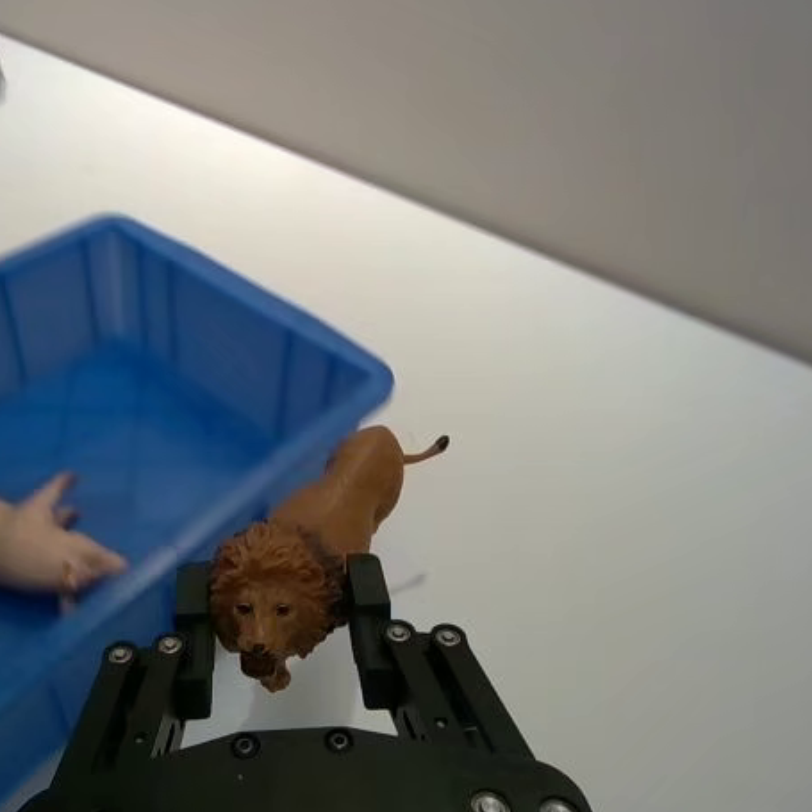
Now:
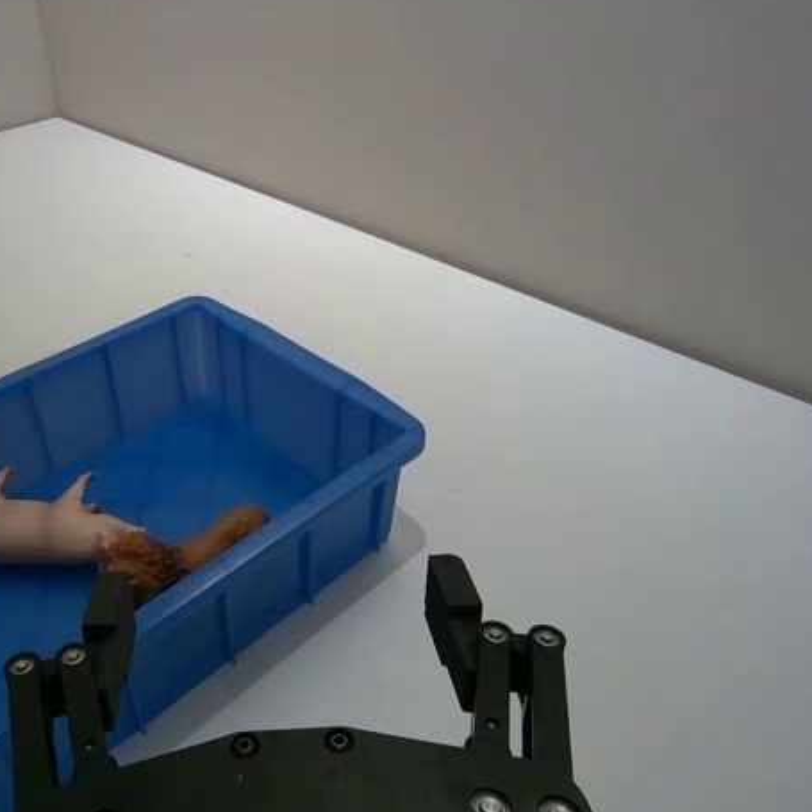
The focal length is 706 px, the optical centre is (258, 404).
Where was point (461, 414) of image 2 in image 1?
[407, 353]
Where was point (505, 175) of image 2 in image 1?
[447, 89]
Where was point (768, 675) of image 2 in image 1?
[736, 625]
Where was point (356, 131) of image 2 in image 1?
[280, 32]
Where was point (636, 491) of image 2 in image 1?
[592, 435]
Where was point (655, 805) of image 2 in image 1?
[644, 776]
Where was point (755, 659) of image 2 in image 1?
[723, 609]
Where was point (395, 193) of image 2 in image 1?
[322, 106]
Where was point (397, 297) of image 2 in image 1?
[328, 222]
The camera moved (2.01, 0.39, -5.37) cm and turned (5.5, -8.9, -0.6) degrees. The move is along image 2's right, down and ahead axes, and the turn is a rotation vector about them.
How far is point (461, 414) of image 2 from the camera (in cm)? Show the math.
Match in image 1: (407, 353)
Lens distortion: small
Without the rotation = (407, 353) rotated by (-5.5, 8.9, 0.6) degrees = (526, 422)
Parallax in x = 526 - 461 = 65 px
Pixels from centre = 526 - 258 = 268 px
Depth = (focal length * move right - pixels from centre * move ahead) / parallax = (706 * 2.01 - 268 * (-5.37)) / 65 = (1419.06 - (-1439.16)) / 65 = 2858.22 / 65 = 44.0 cm
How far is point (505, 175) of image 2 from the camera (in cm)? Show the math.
Match in image 1: (447, 89)
Lens distortion: small
Without the rotation = (447, 89) rotated by (-5.5, 8.9, 0.6) degrees = (564, 155)
Parallax in x = 564 - 505 = 59 px
Pixels from centre = 564 - 258 = 306 px
Depth = (focal length * move right - pixels from centre * move ahead) / parallax = (706 * 2.01 - 306 * (-5.37)) / 59 = (1419.06 - (-1643.22)) / 59 = 3062.28 / 59 = 51.9 cm
